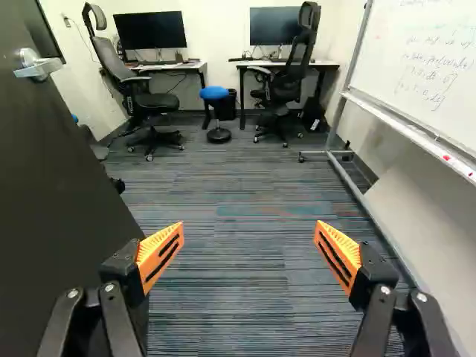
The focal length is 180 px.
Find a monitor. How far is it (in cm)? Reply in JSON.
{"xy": [144, 30], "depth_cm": 206.2}
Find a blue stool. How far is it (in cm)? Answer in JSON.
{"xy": [213, 94], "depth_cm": 180.2}
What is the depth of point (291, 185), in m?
1.57
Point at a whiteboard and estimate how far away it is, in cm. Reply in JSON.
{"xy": [415, 65], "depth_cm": 83.7}
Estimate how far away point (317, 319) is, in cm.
83.3
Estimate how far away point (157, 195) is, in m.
1.48
